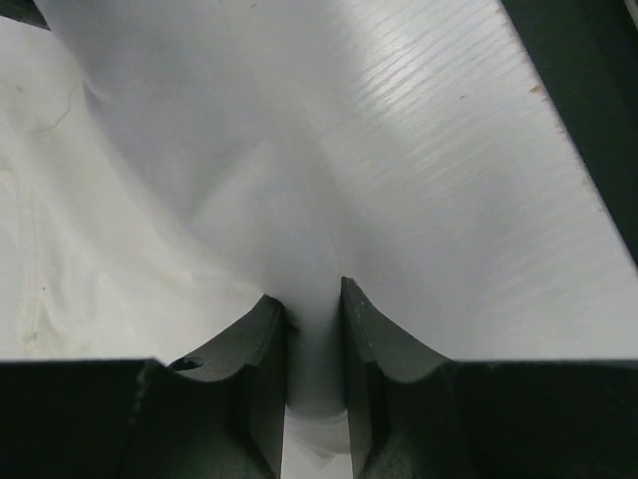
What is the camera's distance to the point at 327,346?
135 mm

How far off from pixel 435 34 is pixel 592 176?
0.238 feet

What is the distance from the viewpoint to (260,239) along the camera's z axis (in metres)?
0.157

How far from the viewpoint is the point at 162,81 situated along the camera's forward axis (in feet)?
0.500

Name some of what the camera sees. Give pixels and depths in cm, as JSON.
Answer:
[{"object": "dark rail", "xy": [588, 100], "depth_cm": 12.9}, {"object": "white t-shirt", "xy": [100, 239], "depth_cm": 18.6}]

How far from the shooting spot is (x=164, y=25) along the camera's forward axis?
0.146 metres

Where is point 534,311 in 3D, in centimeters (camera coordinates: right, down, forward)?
(8.1, 2.4, 15.0)

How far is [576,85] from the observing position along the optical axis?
12.9 centimetres

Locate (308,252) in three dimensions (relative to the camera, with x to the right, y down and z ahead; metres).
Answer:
(-0.005, 0.002, 0.155)

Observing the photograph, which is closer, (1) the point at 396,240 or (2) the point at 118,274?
(1) the point at 396,240

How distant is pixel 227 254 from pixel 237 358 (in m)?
0.087

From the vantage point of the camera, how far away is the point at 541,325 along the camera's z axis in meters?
0.150

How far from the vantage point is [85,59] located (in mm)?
152

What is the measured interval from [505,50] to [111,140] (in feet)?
0.511

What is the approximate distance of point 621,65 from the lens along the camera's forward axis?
0.125m

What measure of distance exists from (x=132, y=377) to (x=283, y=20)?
147 mm

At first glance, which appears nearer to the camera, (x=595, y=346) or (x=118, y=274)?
(x=595, y=346)

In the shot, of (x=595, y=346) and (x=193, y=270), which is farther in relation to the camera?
(x=193, y=270)
